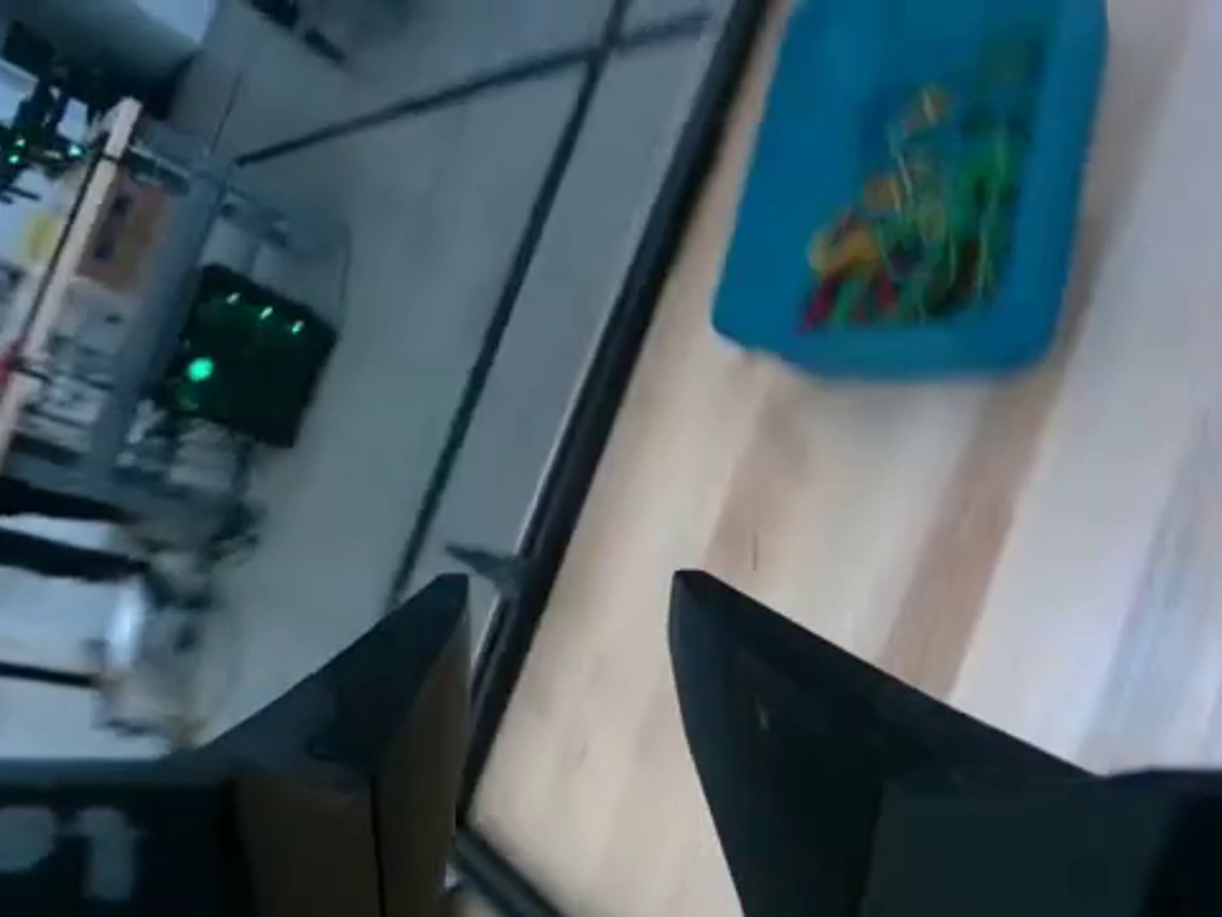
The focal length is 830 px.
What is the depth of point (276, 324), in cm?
274.5
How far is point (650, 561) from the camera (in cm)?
43.8
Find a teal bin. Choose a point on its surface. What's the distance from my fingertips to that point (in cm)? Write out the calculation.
Where the fingertips would meet: pixel (578, 611), depth: about 11.0 cm
Teal bin: pixel (866, 49), depth: about 39.2 cm
Forward = object depth - fingertip depth = 39.2 - 11.0 = 28.2 cm
Right of the fingertips: about 16.5 cm
Down from the fingertips: about -21.9 cm
Straight-line distance = sqrt(forward^2 + right^2 + down^2) = sqrt(28.2^2 + 16.5^2 + (-21.9)^2) = 39.3 cm
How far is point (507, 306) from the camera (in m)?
2.11
